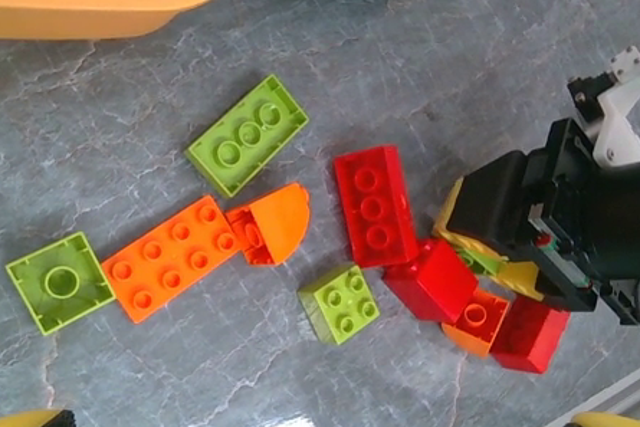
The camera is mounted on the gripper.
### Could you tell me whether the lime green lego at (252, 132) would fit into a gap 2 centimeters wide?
no

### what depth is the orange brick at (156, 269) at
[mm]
259

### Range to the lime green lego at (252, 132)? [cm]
29.2

